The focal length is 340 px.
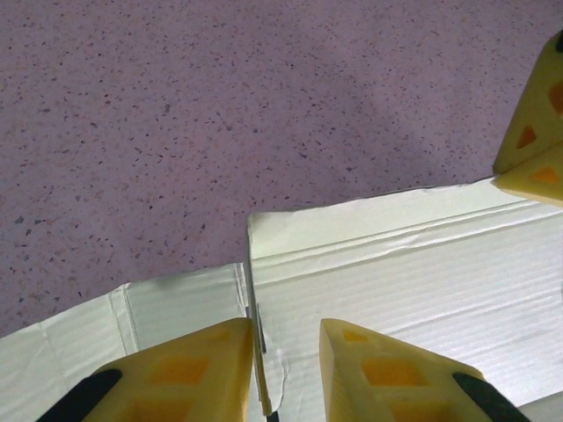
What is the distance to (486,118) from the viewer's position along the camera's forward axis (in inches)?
10.67

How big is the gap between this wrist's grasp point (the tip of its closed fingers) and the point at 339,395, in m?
0.027

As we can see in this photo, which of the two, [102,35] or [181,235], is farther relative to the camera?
[102,35]

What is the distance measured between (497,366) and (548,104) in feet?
0.440

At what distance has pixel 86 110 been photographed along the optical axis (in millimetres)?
220

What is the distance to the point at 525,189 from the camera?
0.095 metres

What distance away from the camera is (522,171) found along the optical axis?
0.312ft

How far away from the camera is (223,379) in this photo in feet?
0.205

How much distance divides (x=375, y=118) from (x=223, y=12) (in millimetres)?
159

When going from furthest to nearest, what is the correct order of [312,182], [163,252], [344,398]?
[312,182] > [163,252] > [344,398]

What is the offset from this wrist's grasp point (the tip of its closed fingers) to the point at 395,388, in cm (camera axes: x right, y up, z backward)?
(1.9, 0.3, 3.4)

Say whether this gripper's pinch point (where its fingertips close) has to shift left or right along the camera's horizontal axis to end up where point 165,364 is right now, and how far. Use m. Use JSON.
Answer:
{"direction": "left", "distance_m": 0.025}

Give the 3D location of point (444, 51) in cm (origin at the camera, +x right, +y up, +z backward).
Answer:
(14.8, 14.4, -30.7)

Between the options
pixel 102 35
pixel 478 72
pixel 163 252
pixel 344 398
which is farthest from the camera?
pixel 478 72

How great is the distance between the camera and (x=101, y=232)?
0.602ft

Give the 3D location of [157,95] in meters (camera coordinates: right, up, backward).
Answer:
(-0.085, 0.079, -0.234)

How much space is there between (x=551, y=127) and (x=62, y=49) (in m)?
0.290

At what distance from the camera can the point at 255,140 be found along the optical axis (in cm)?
22.8

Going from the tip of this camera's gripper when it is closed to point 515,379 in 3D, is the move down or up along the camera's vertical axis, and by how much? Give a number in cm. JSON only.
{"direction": "down", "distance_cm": 4.9}

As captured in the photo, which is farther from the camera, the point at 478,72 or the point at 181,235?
the point at 478,72

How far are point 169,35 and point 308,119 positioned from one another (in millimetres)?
130

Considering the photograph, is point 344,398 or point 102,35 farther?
point 102,35

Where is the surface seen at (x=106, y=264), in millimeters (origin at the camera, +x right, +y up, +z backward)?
(-90, -28, -176)

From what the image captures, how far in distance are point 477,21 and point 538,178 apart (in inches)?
13.01

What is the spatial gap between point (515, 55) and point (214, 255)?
1.101 ft

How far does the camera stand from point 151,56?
252 millimetres

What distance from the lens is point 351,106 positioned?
256mm
